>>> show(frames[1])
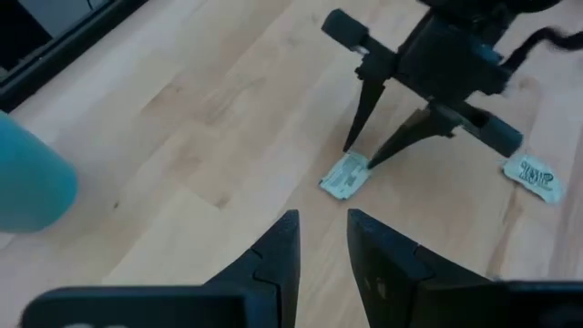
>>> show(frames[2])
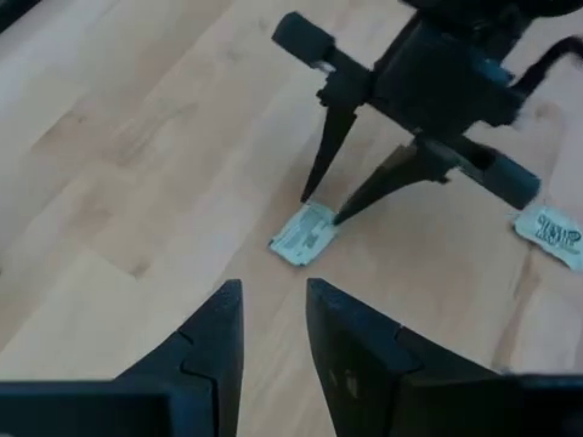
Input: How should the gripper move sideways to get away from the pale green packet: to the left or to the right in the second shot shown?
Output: left
